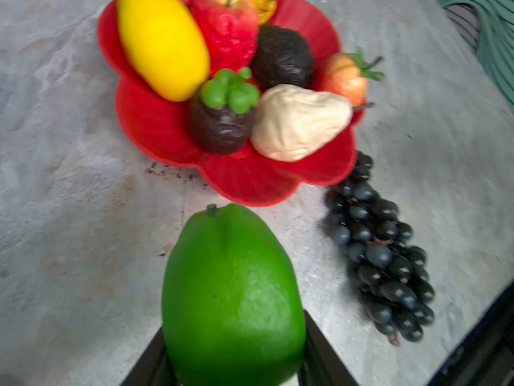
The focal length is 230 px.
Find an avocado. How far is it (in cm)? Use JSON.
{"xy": [282, 61], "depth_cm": 22.6}
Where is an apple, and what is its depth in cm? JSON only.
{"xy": [223, 10], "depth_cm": 19.5}
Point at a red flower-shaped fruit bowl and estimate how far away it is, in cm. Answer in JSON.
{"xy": [255, 180], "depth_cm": 20.3}
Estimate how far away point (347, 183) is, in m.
0.23
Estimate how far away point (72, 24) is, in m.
0.23
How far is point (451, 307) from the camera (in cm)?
26.4
